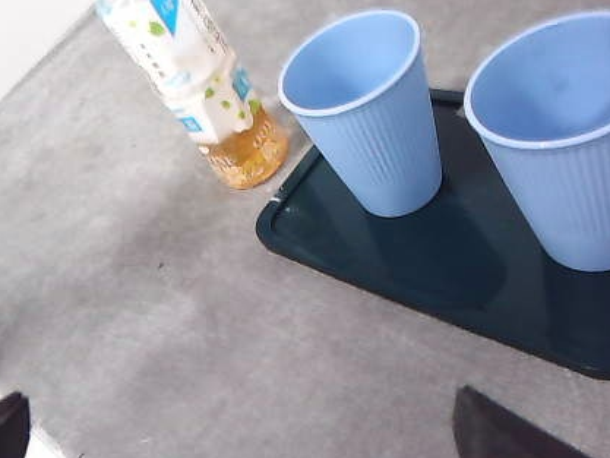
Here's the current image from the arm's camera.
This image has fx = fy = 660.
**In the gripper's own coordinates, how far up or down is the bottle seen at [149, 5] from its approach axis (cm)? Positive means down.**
-6.7

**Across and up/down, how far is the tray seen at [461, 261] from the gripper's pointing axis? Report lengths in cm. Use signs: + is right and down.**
[12.7, 7.1]

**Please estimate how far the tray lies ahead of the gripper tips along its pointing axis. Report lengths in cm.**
25.1

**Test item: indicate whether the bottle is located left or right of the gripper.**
left

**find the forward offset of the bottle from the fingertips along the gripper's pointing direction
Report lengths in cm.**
31.6

